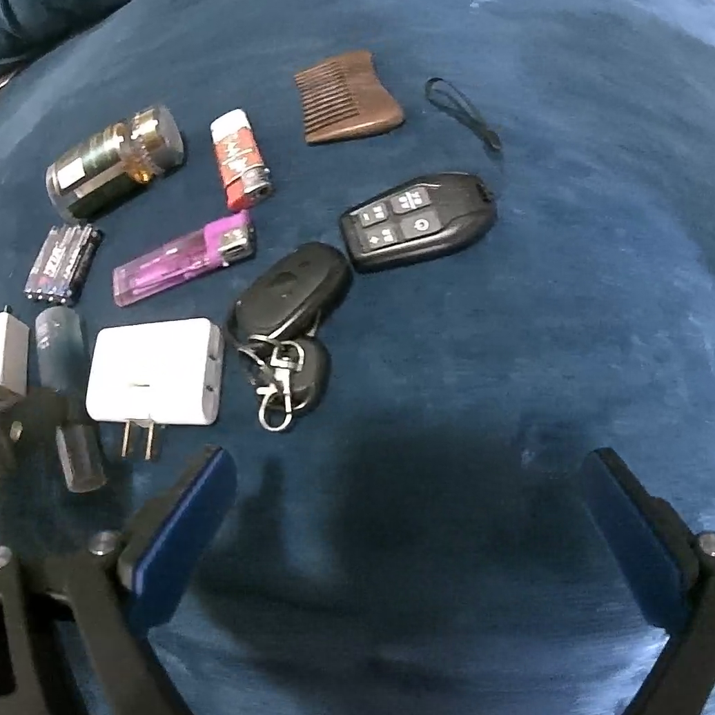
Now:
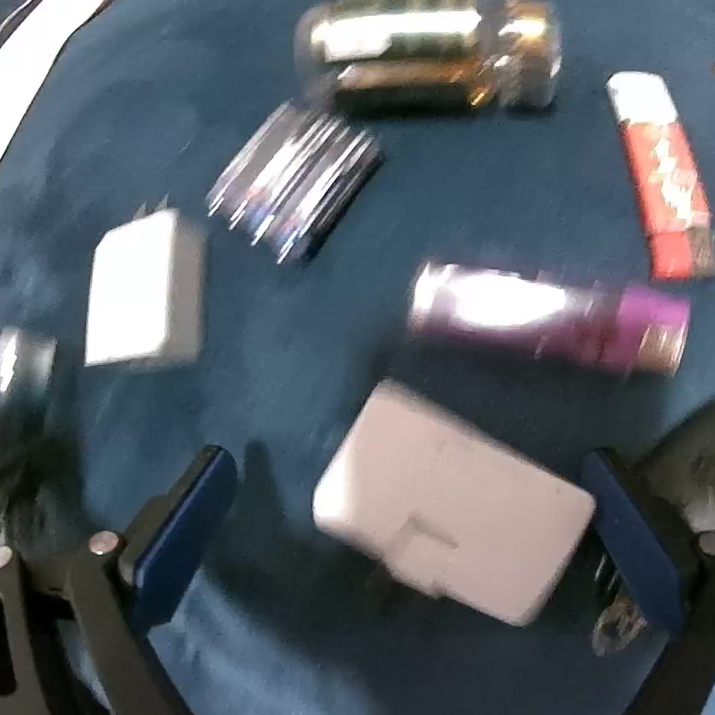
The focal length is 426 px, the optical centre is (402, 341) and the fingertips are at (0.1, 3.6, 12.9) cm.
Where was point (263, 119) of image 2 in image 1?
[45, 239]
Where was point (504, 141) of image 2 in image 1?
[160, 191]
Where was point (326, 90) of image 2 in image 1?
[67, 208]
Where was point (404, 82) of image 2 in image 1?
[101, 187]
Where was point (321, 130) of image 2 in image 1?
[71, 231]
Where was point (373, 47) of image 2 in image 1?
[80, 175]
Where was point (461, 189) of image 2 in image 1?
[139, 228]
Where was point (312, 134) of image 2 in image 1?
[67, 235]
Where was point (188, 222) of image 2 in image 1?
[19, 312]
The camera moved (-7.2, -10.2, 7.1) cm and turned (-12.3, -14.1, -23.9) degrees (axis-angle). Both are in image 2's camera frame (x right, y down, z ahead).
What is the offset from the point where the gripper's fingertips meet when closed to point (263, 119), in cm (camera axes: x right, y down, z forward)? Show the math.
In image 1: (45, 239)
Lens distortion: too large to triangulate
Depth ≈ 15.6 cm
Right of the camera ≈ -5.9 cm
Down from the camera ≈ -9.4 cm
Offset = (right, down, depth) - fingertips = (-5.9, -9.4, 15.6) - (0.1, 3.6, 12.9) = (-6.0, -13.0, 2.7) cm
Between the fingers? no
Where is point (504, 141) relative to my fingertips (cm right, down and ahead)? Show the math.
In image 1: (160, 191)
Lens distortion: too large to triangulate
Depth ≈ 13.4 cm
Right of the camera ≈ 3.5 cm
Down from the camera ≈ -7.0 cm
Offset = (right, down, depth) - fingertips = (3.5, -7.0, 13.4) - (0.1, 3.6, 12.9) = (3.4, -10.6, 0.5) cm
Between the fingers? no
